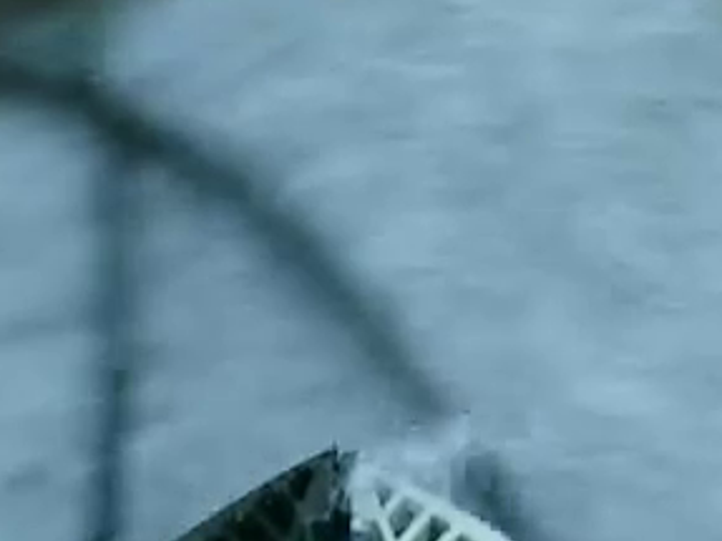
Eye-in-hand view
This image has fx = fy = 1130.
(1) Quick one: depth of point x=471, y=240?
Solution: Around 13.4 centimetres
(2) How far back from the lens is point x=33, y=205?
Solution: Around 14.0 centimetres
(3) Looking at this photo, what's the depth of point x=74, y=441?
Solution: Around 13.4 centimetres
